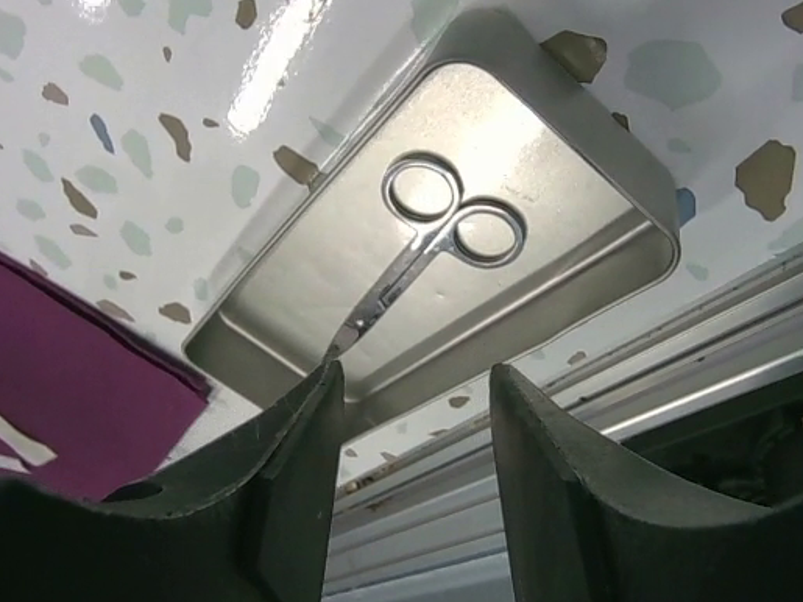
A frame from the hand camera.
Q: Sideways adjustment for the plum-purple cloth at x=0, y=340? (in inches) Round it.
A: Roughly 10 inches to the left.
Q: Question for the scene: gripper goes 10 inches ahead in its facing direction — is the plum-purple cloth still beyond it?
A: No
Q: Does the ray from the fingers go within 0.46 inches of the scissors?
A: No
Q: Distance the end effector must still advance to draw even with the scissors? (in inches) Round it.
A: About 3 inches.
